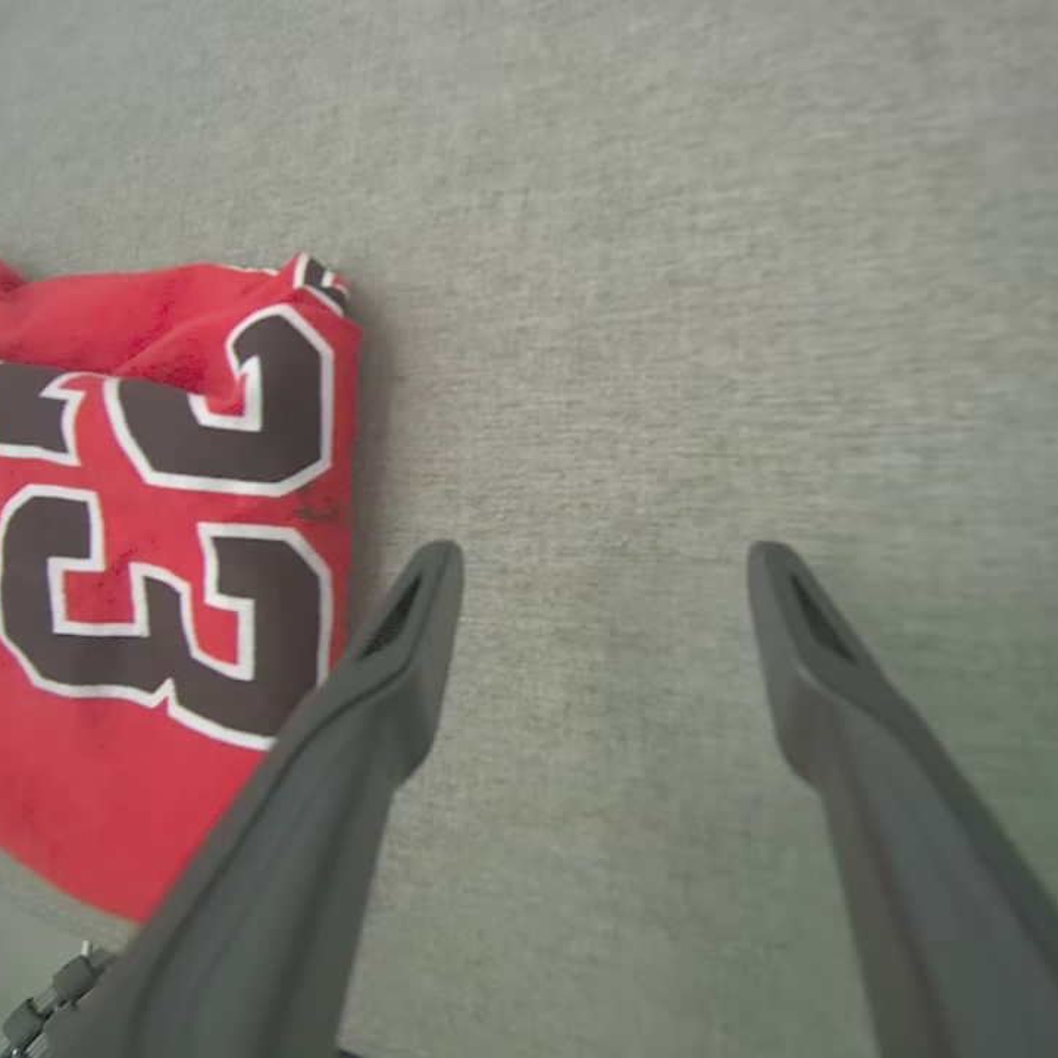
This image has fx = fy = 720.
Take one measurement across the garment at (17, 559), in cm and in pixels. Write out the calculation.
Actual size ~ 15.5 cm
Edge pixels: (2, 845), (32, 282)
Size in the image = sqrt((32 - 2)**2 + (845 - 282)**2) = 564 px
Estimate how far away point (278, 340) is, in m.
0.141
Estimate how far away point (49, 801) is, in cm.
16.1
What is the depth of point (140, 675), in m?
0.149
